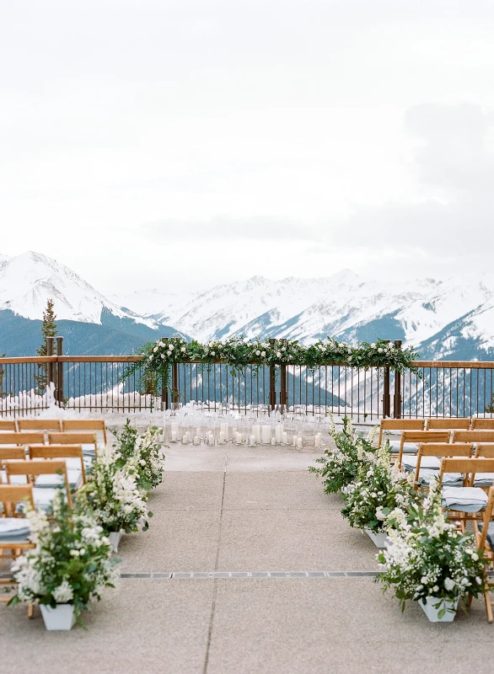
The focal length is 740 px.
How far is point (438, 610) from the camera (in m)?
4.629
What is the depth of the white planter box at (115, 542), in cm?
597.7
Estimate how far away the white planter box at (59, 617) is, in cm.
446.1
